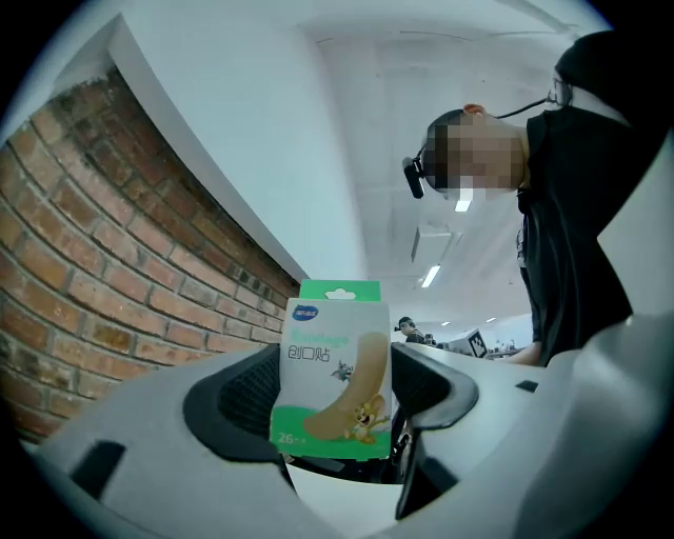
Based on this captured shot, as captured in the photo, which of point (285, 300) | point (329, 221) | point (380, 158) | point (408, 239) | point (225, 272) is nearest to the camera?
point (225, 272)

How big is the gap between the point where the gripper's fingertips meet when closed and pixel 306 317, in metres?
0.034

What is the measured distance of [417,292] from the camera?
458.1 cm

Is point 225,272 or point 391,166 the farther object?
point 391,166

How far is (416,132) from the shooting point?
1.328 meters

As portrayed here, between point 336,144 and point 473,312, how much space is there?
6149 millimetres

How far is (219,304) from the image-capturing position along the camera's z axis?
421mm

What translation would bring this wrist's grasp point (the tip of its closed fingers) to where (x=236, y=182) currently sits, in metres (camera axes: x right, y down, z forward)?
(-0.253, -0.260, 0.214)

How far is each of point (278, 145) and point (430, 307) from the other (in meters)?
5.627

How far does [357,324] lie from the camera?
0.110m

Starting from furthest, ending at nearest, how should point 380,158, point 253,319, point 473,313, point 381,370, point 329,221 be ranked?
point 473,313, point 380,158, point 329,221, point 253,319, point 381,370

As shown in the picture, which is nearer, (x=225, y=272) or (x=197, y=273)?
(x=197, y=273)

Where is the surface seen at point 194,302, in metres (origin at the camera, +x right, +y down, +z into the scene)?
(-0.386, 0.097, 0.342)

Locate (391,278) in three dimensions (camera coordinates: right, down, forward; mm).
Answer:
(1480, 309, 4214)

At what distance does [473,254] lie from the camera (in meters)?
2.797

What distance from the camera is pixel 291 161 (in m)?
0.553

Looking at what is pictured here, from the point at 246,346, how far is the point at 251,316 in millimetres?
116

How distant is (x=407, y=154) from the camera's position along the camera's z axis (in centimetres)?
159.0

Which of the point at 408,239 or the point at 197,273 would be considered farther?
the point at 408,239

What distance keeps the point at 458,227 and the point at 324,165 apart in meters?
2.638

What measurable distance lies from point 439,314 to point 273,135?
5771 mm

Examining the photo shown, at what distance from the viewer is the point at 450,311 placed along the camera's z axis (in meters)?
4.471

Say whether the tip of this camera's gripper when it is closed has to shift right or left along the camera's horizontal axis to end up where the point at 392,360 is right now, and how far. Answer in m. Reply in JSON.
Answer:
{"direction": "right", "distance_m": 0.032}

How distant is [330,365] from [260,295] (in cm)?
59.4

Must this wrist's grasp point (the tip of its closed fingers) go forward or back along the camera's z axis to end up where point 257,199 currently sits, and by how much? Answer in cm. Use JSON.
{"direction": "forward", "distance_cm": 29.1}

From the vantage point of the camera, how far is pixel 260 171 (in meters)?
0.400

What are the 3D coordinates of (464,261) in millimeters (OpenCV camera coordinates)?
(2895, -126, 3045)
